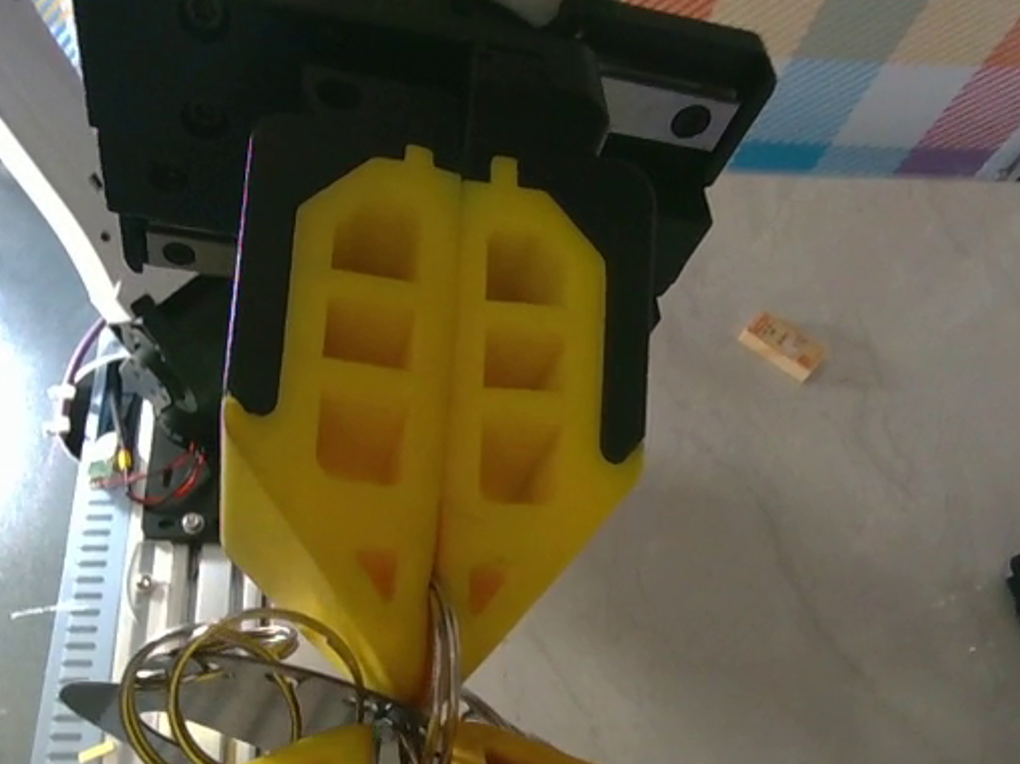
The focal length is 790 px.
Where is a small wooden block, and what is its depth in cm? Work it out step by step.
Position in the image: (769, 336)
Opposite edges: (751, 323), (818, 368)
Size in the image = √((818 - 751)² + (368 - 323)²) = 81 px
Real size ≈ 6.1 cm
Depth = focal length × real size / size in the image = 790 × 6.1 / 81 = 59.5 cm
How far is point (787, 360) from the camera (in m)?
0.615
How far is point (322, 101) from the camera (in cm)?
10.5
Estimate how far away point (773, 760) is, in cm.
49.0
